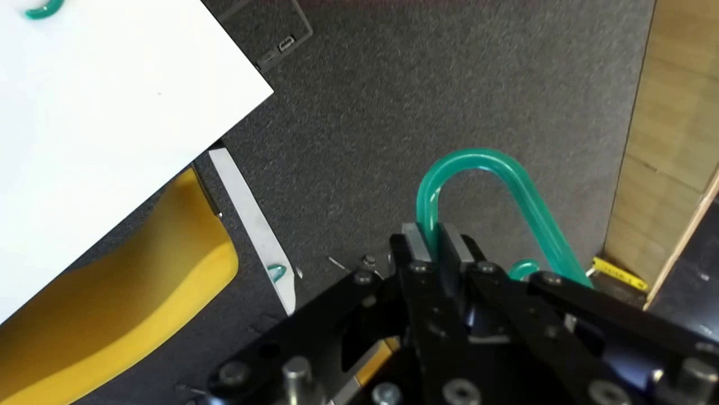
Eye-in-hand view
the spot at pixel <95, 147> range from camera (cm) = 44.6
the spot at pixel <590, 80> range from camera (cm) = 228.2
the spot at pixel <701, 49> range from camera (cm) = 215.7
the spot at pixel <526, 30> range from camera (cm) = 179.3
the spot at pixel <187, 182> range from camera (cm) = 71.5
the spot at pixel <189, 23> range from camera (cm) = 41.9
